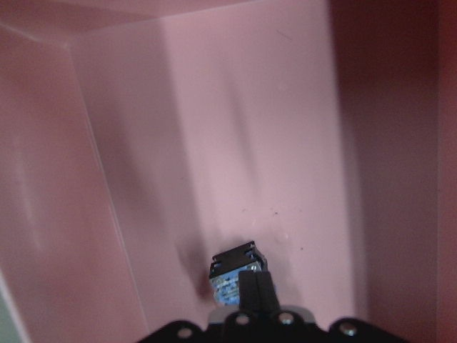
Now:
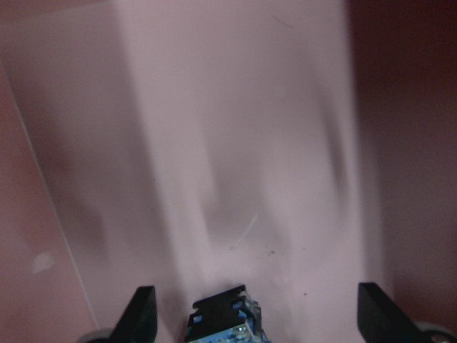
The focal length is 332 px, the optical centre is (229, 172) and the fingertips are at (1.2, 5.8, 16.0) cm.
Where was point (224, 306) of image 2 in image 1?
[239, 254]
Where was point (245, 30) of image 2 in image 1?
[256, 41]
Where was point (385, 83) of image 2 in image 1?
[360, 81]
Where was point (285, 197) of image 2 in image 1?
[287, 169]
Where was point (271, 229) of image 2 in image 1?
[275, 194]
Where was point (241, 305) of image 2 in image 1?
[252, 252]
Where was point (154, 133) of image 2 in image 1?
[187, 117]
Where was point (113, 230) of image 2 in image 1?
[151, 197]
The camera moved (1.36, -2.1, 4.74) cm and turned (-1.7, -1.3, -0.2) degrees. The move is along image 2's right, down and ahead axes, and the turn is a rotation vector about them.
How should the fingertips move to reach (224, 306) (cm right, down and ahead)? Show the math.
Same point in image 1: (239, 254)
Lens distortion: small
Corrected for the turn = (239, 254) rotated by (1.7, 1.3, 0.2) degrees = (246, 244)
Parallax in y = 244 - 306 = -62 px
Pixels from centre = 244 - 172 = 72 px
Depth = (focal length × move down - pixels from centre × move ahead) / parallax = (332 × (-2.1) - 72 × 4.74) / (-62) = (-697.2 - 341.28) / (-62) = -1038.48 / (-62) = 16.7 cm
Right of the camera = (x - centre x) × depth / focal length = (224 - 229) × 16.7 / 332 = -0.3 cm
Down from the camera = (y - centre y) × depth / focal length = (306 - 172) × 16.7 / 332 = 6.7 cm
Offset = (right, down, depth) - fingertips = (-0.3, 6.7, 16.7) - (1.2, 5.8, 16.0) = (-1.5, 0.9, 0.7) cm
Between the fingers? maybe
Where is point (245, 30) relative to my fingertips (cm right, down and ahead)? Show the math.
Same point in image 1: (256, 41)
Lens distortion: small
Corrected for the turn = (256, 41) rotated by (1.7, 1.3, 0.2) degrees = (264, 29)
Parallax in x = 264 - 245 = 19 px
Pixels from centre = 264 - 229 = 35 px
Depth = (focal length × move right - pixels from centre × move ahead) / parallax = (332 × 1.36 - 35 × 4.74) / 19 = (451.52 - 165.9) / 19 = 285.62 / 19 = 15.0 cm
Right of the camera = (x - centre x) × depth / focal length = (245 - 229) × 15.0 / 332 = 0.7 cm
Down from the camera = (y - centre y) × depth / focal length = (30 - 172) × 15.0 / 332 = -6.4 cm
Offset = (right, down, depth) - fingertips = (0.7, -6.4, 15.0) - (1.2, 5.8, 16.0) = (-0.5, -12.2, -1.0) cm
Between the fingers? no
